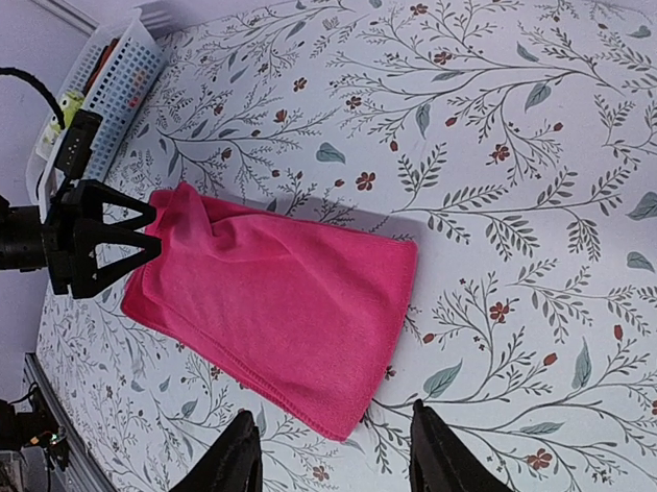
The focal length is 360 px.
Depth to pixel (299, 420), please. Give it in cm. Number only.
24.3
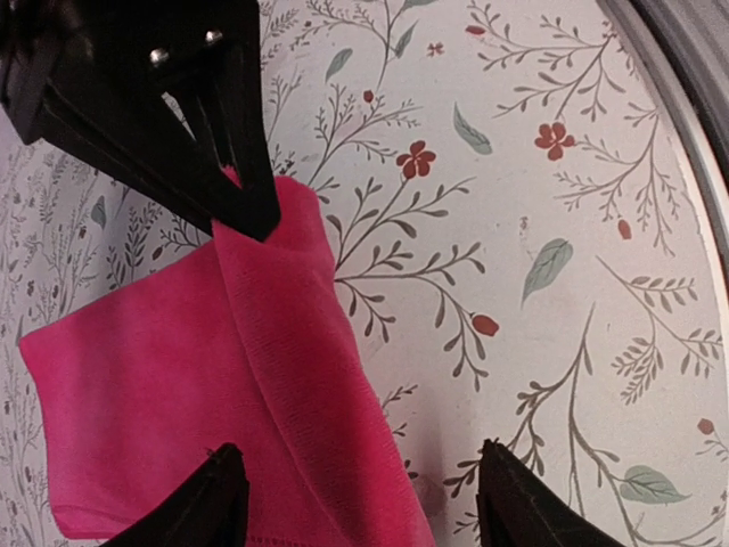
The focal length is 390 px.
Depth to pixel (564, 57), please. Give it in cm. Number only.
15.6
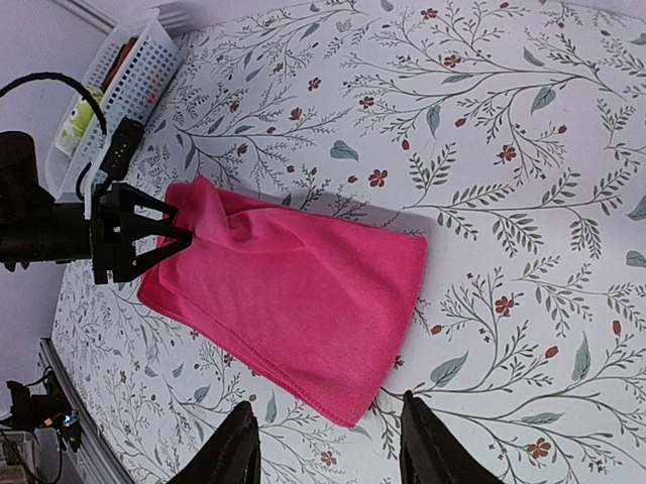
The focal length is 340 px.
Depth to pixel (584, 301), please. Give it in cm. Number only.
18.2
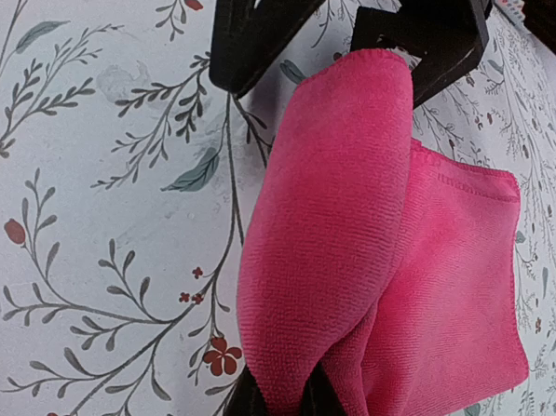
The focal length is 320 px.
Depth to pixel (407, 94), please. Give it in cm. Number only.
9.8
